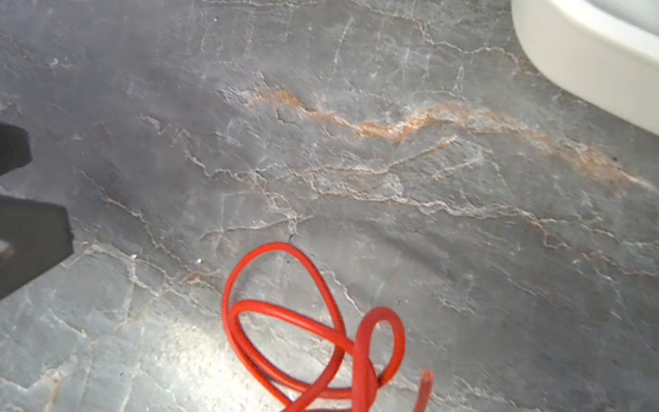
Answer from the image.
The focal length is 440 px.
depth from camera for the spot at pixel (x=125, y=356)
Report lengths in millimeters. 210 mm.
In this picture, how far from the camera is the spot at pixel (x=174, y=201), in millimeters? 216 mm.
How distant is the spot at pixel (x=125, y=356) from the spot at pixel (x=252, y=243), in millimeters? 78 mm.
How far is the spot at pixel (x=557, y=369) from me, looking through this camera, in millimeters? 165 mm.
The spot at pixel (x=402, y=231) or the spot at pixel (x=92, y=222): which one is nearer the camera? The spot at pixel (x=402, y=231).
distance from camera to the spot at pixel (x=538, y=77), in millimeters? 183 mm.
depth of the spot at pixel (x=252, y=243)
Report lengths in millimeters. 203 mm.
